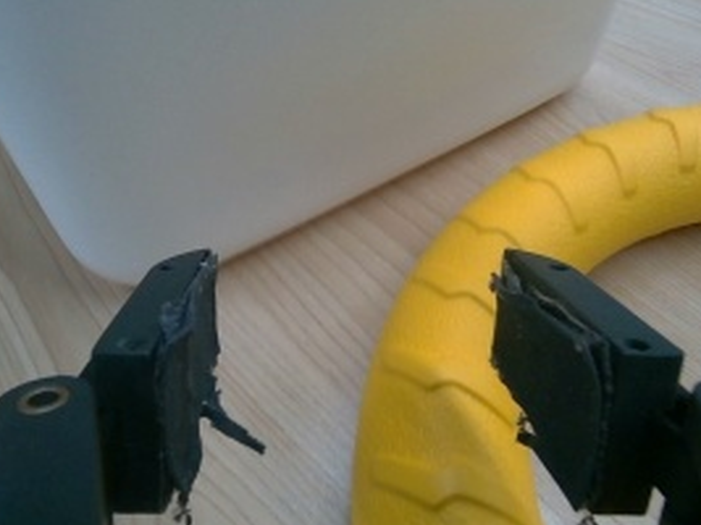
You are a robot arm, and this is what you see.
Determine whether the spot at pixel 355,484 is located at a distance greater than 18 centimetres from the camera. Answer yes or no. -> No.
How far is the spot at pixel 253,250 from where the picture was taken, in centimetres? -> 21.0
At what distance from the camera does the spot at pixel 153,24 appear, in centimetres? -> 12.9
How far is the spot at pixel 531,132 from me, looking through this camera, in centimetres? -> 25.2
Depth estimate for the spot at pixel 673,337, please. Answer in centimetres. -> 18.3
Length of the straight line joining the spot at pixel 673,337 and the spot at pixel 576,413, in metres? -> 0.127
